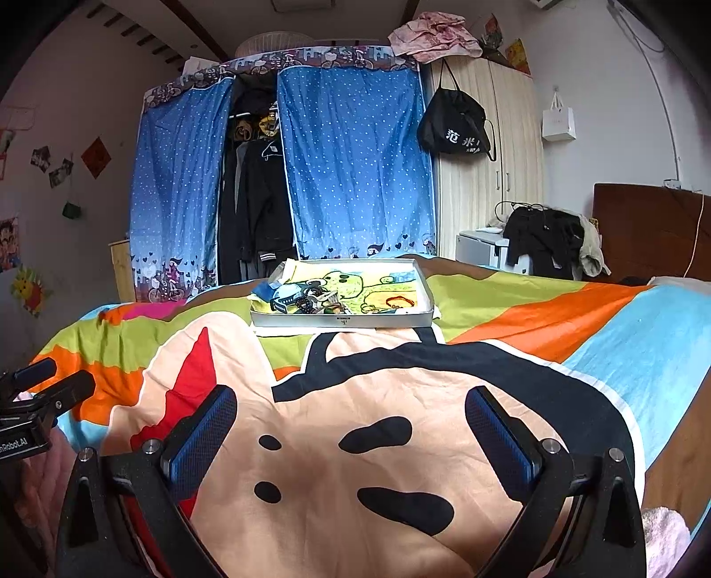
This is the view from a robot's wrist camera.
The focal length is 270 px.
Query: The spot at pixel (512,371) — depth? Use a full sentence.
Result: Relative to the camera, the spot at pixel (512,371) sits at a depth of 339 mm.
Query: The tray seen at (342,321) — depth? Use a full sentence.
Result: Relative to the camera, the tray seen at (342,321) sits at a depth of 488 mm.
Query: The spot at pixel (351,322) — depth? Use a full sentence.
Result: Relative to the camera, the spot at pixel (351,322) sits at a depth of 487 mm.
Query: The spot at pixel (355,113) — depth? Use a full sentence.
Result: Relative to the camera, the spot at pixel (355,113) sits at a depth of 1025 mm.
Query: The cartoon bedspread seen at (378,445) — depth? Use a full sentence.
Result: Relative to the camera, the cartoon bedspread seen at (378,445) sits at a depth of 317 mm.
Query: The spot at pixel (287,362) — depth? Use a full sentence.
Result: Relative to the camera, the spot at pixel (287,362) sits at a depth of 455 mm.
